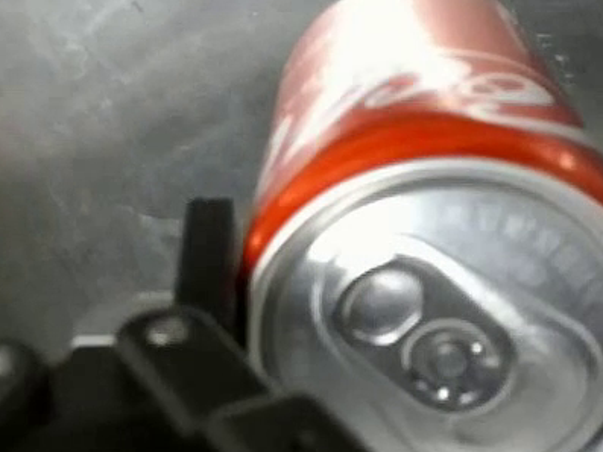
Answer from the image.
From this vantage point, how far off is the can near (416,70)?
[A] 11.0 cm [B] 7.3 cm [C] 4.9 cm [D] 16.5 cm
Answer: D
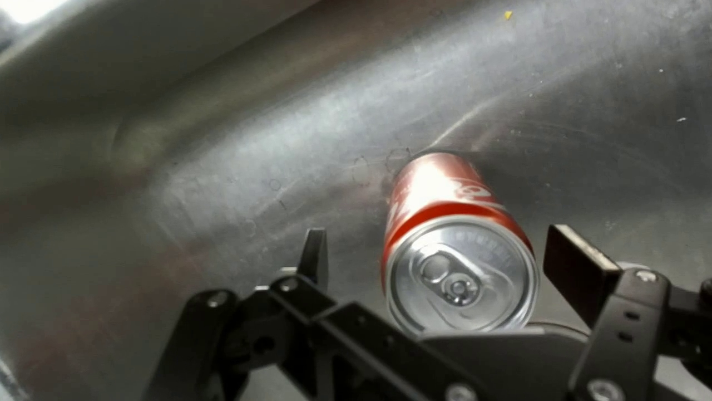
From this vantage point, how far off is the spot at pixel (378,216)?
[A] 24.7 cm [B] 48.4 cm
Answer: A
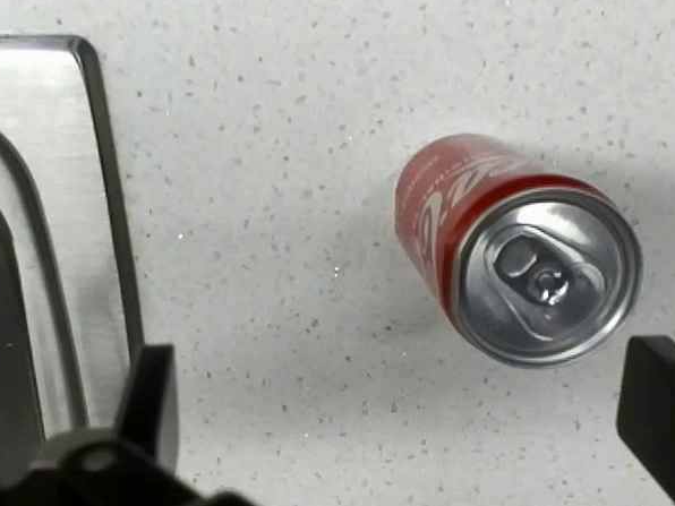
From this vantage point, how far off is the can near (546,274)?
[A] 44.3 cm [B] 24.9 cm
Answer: B
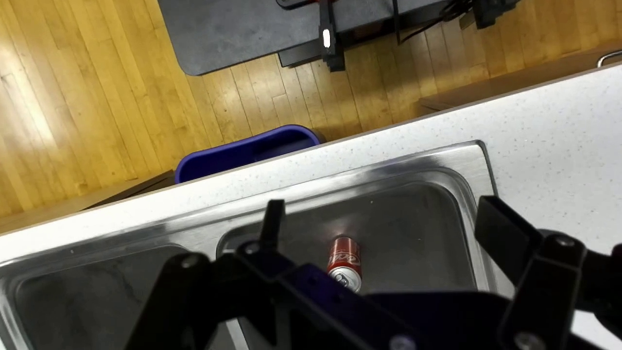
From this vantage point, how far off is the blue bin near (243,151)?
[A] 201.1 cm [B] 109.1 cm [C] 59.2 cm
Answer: B
